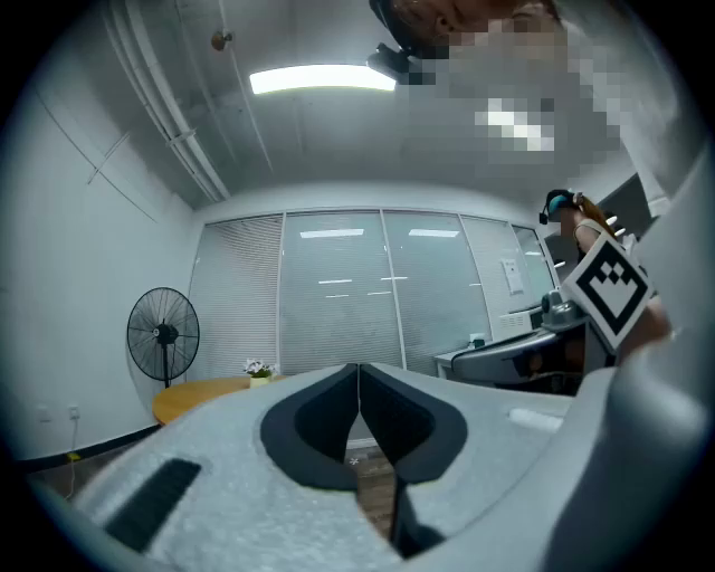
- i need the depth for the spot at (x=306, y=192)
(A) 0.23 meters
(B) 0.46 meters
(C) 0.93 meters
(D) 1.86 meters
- (D)
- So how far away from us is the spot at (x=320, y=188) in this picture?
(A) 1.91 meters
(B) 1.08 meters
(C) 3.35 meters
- (A)
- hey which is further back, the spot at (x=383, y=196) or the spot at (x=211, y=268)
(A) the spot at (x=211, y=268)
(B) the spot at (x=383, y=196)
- (B)
